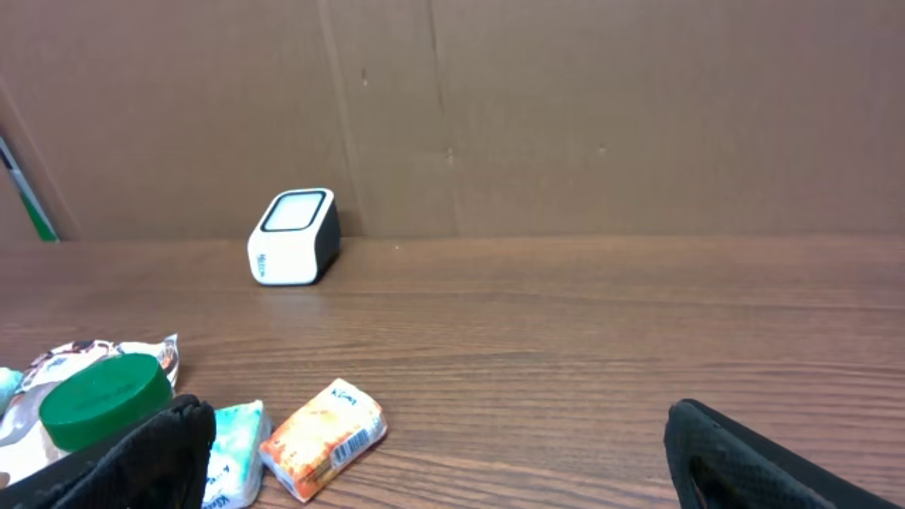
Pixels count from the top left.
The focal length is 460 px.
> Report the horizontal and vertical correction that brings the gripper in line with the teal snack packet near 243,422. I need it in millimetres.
left by 147, down by 173
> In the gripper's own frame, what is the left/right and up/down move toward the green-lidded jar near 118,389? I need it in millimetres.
left by 209, down by 126
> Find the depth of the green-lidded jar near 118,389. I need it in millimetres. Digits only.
286
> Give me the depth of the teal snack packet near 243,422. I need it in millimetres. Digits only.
325
